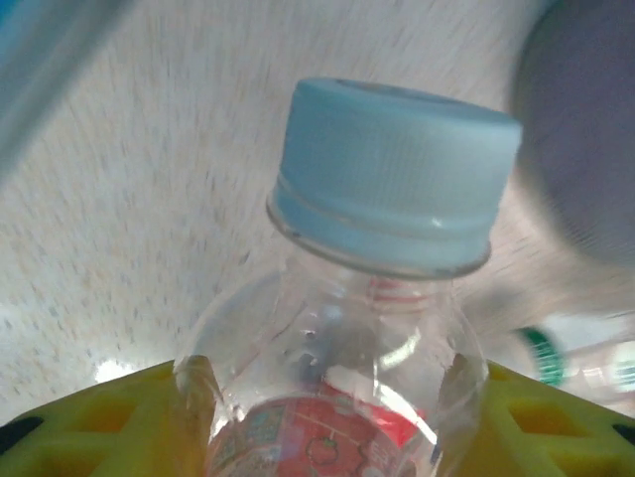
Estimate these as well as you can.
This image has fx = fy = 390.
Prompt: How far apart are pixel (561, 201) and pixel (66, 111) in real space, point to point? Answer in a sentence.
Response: Pixel (66, 111) lies at a distance from pixel (561, 201) of about 0.306 metres.

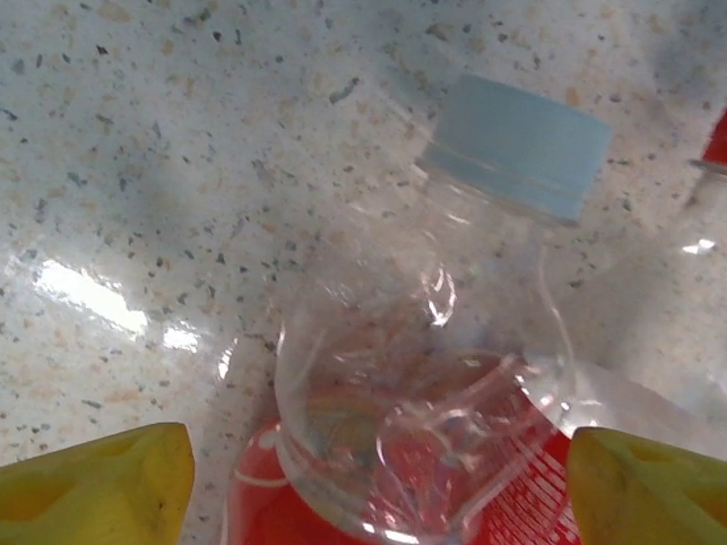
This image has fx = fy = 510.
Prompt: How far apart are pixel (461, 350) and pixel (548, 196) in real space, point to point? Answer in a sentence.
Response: Pixel (548, 196) lies at a distance from pixel (461, 350) of about 0.049 metres.

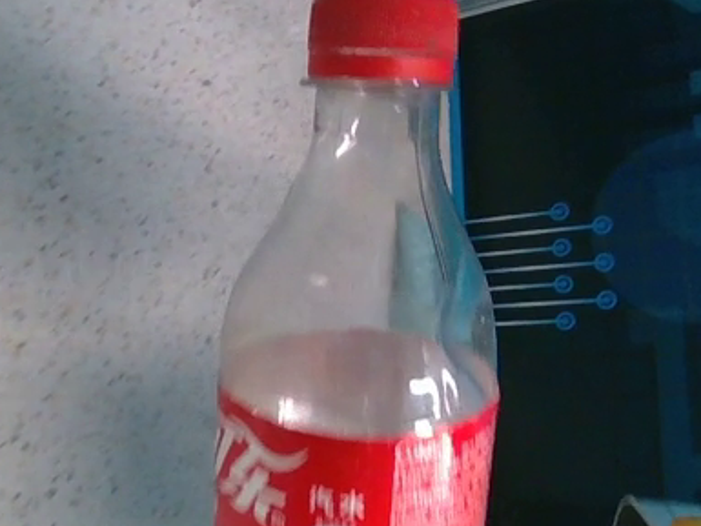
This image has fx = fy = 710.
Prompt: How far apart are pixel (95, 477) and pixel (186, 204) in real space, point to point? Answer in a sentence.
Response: Pixel (186, 204) lies at a distance from pixel (95, 477) of about 0.131 metres.

